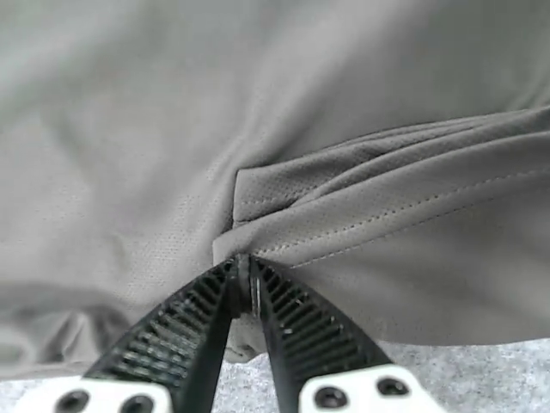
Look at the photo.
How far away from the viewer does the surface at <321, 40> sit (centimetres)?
12.6 centimetres

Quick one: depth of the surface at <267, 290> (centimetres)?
12.8 centimetres

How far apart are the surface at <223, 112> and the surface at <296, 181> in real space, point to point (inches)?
1.4 inches

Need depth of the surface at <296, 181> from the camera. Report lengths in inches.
5.5 inches

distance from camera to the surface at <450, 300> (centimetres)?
15.8 centimetres

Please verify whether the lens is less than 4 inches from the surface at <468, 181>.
nope

